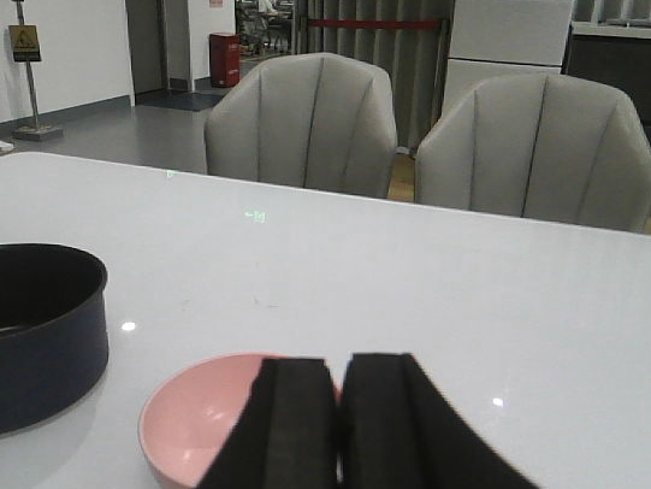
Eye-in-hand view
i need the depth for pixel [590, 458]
17.6 inches
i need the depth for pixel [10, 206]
34.4 inches
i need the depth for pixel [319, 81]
58.1 inches
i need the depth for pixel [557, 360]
22.2 inches
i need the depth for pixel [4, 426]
17.2 inches
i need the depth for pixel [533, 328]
24.2 inches
